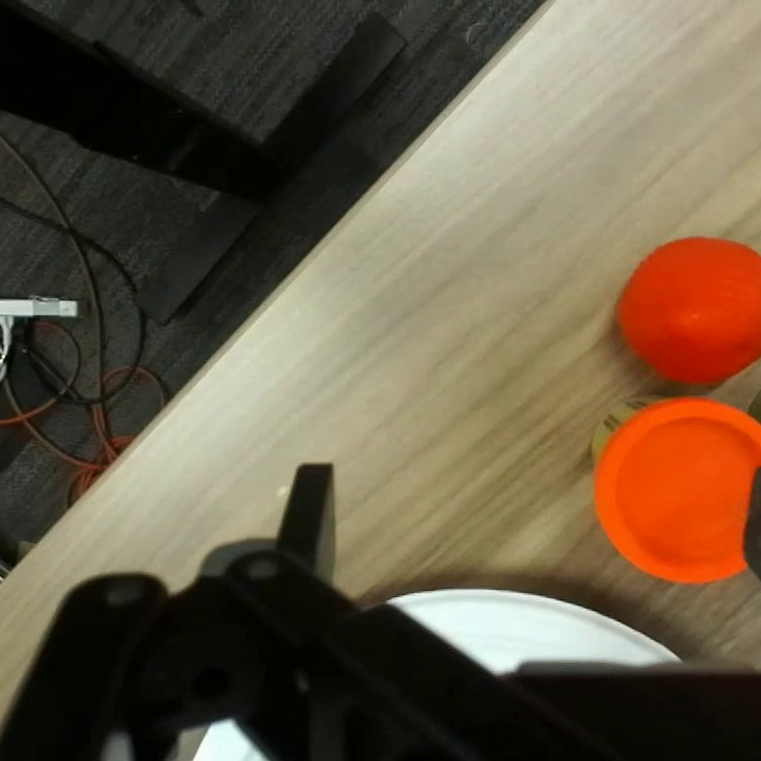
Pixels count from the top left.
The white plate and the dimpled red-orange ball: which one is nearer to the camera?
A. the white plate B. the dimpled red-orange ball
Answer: B. the dimpled red-orange ball
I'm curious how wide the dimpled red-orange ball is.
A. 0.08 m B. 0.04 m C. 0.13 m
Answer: B. 0.04 m
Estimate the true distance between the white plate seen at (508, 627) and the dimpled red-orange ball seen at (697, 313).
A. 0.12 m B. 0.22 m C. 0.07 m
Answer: A. 0.12 m
